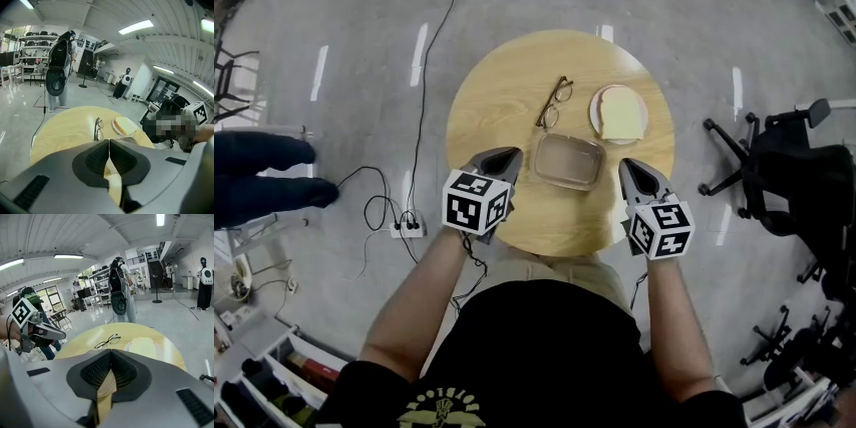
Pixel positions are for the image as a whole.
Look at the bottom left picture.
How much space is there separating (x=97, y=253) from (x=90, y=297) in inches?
94.90

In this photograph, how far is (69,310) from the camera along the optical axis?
5490 millimetres

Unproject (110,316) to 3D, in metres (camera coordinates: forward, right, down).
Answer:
(2.418, 0.136, -0.152)

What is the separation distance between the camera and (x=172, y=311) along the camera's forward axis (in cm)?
154.2

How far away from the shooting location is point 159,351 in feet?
0.695

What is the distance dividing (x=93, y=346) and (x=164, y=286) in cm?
563.6

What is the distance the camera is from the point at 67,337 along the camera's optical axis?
2045mm

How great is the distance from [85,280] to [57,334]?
20.119 ft

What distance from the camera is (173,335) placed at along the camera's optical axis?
96.3cm

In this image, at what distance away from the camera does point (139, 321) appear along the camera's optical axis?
166.5 cm

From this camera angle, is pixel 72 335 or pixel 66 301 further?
pixel 66 301

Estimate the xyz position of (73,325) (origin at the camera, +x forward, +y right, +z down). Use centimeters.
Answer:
(275.1, -137.5, 19.2)

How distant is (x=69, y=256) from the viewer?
1743 millimetres

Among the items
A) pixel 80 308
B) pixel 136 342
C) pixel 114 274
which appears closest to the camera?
pixel 136 342

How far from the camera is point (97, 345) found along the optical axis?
1.190 ft

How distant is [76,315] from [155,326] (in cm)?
378.5

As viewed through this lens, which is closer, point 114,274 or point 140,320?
point 114,274
